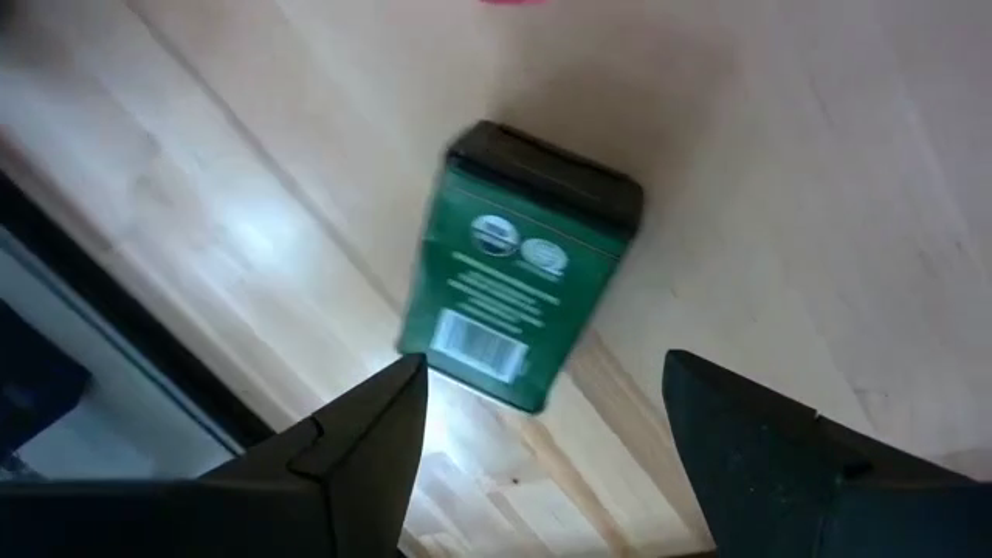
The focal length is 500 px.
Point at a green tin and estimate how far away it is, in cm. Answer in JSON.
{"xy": [520, 265], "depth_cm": 14.7}
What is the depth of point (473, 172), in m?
0.135
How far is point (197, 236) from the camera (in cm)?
22.5
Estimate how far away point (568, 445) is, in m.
0.225
